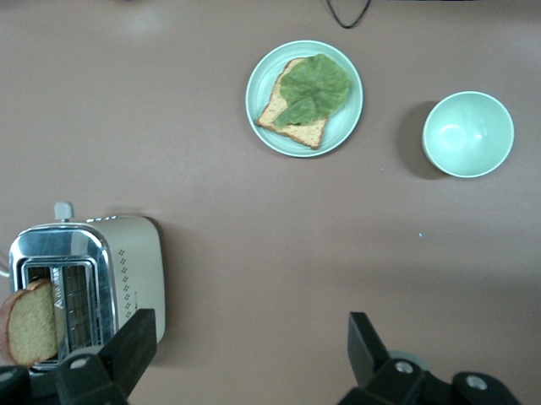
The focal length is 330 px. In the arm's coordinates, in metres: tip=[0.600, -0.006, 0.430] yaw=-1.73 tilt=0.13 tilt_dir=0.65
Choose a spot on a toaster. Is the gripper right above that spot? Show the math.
Toaster: pixel (102, 263)
Spot straight below the gripper: (290, 239)
Gap right in the picture ≈ -0.249 m
Gap up in the picture ≈ -0.013 m
Picture right, in the arm's axes = (cos(yaw), sin(yaw)) = (cos(-1.73), sin(-1.73)) = (-0.159, -0.987)
Picture up, in the arm's axes = (-sin(yaw), cos(yaw)) = (0.987, -0.159)
Move = gap right × picture right + gap up × picture up = -0.249 × (-0.159, -0.987) + (-0.013) × (0.987, -0.159) = (0.027, 0.248) m
Goal = tip + move = (0.600, -0.006) + (0.027, 0.248) = (0.627, 0.242) m
Distance to move = √(0.027² + 0.248²) = 0.249 m
Lined up (within 0.02 m)? 0.249 ≥ 0.02, so no
